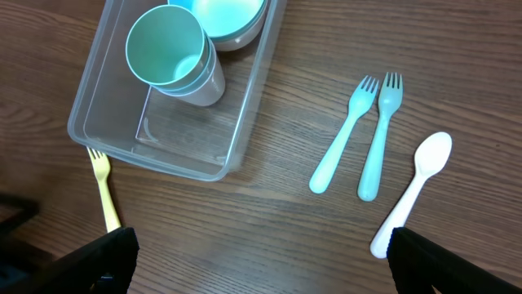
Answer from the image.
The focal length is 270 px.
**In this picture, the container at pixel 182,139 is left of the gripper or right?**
left

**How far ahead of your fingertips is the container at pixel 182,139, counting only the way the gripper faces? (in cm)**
approximately 26.0cm

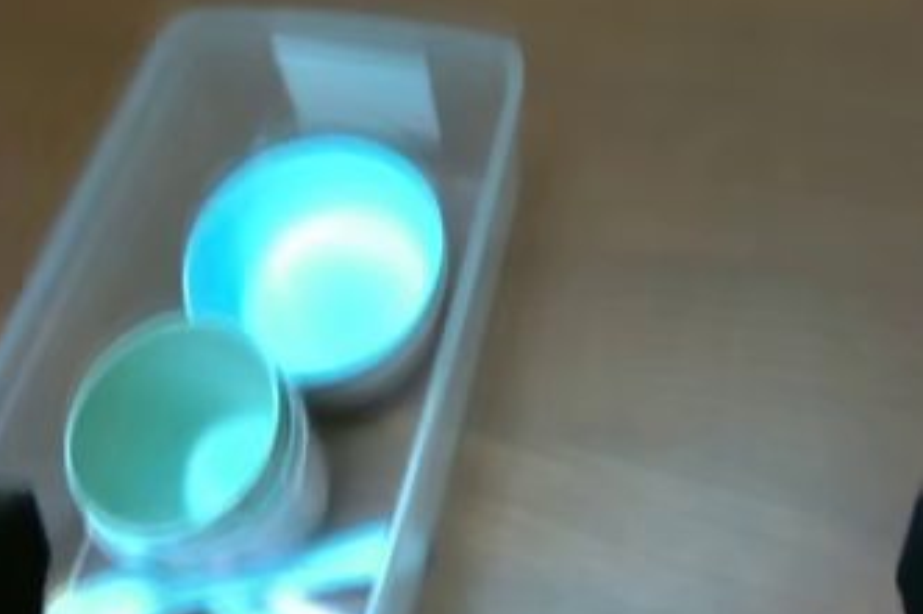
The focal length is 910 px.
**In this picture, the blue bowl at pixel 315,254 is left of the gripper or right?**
left

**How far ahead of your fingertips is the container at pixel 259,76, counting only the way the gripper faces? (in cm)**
approximately 39.6cm

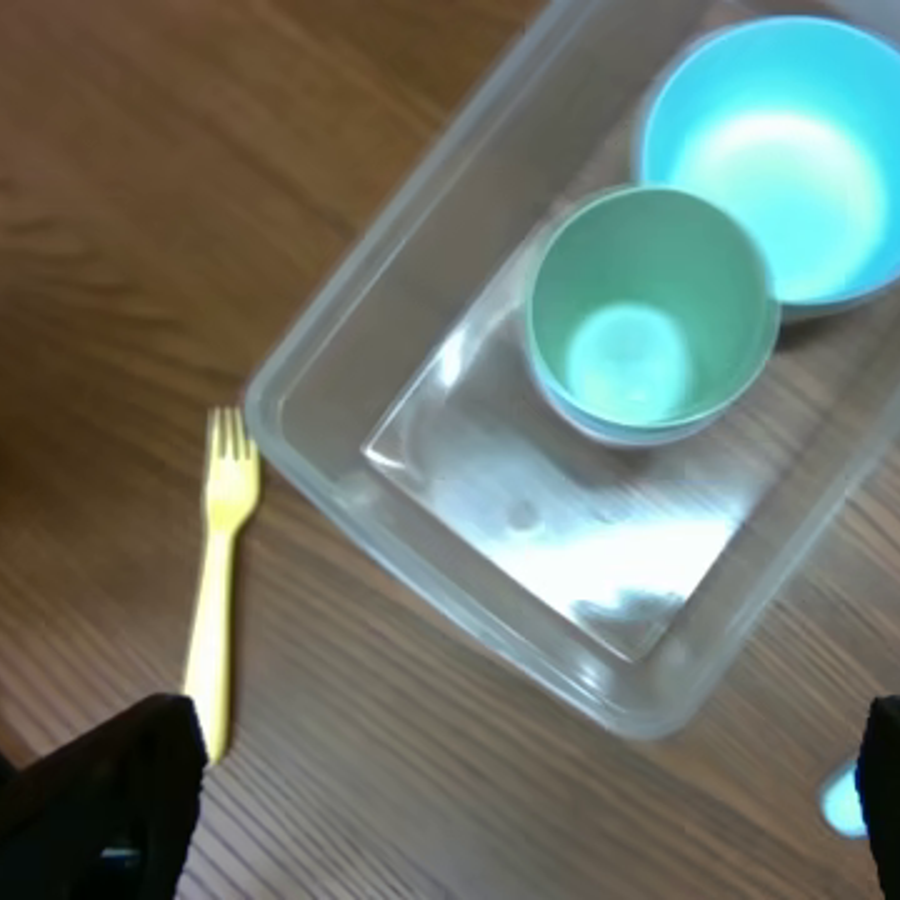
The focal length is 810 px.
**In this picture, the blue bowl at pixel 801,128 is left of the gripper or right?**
right

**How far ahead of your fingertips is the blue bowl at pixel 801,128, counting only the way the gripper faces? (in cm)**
approximately 31.3cm

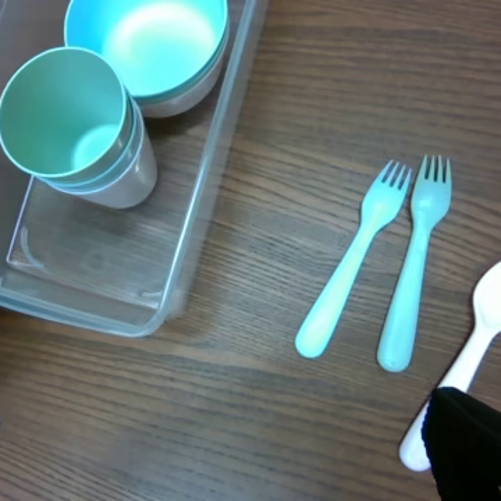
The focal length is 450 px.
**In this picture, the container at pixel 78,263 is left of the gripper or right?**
left

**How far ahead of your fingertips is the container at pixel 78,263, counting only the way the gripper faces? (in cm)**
approximately 25.8cm

